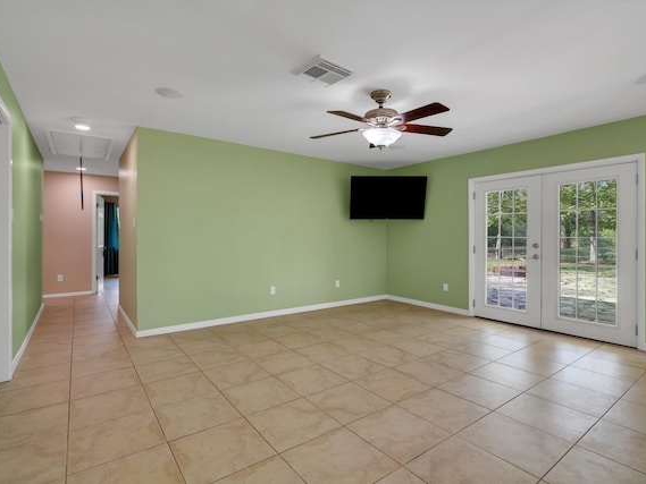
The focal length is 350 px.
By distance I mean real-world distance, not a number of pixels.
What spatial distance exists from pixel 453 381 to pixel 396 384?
0.49 m

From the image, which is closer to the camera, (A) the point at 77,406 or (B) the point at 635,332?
(A) the point at 77,406

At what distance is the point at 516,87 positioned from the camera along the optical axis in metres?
2.98

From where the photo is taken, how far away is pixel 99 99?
325 cm

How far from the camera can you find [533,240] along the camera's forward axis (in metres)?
4.58

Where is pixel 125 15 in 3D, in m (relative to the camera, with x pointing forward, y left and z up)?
(2.02, 1.14, 1.31)

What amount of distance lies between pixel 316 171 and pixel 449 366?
3.54 m

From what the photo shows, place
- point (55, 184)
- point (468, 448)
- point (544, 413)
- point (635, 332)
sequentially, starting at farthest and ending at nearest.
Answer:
point (55, 184)
point (635, 332)
point (544, 413)
point (468, 448)

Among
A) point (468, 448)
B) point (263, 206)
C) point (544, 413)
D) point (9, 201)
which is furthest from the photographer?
point (263, 206)

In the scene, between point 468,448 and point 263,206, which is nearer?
point 468,448

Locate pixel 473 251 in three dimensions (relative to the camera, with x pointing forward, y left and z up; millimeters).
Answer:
(5241, -2254, -135)

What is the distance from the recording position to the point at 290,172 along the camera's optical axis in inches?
209

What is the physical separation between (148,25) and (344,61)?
1.28 metres

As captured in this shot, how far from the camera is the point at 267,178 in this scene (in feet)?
16.6

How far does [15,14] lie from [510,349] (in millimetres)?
4836

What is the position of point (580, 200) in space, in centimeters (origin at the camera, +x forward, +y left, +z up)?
(416, -305, 50)

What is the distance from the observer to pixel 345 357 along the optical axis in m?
3.48

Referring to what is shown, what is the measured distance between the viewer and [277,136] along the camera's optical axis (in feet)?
14.6

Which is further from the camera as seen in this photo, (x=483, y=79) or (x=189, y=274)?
(x=189, y=274)

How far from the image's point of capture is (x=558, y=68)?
2.65 m

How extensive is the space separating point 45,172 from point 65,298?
2445mm

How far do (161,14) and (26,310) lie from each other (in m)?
3.69

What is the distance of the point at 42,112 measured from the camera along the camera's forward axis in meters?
3.60
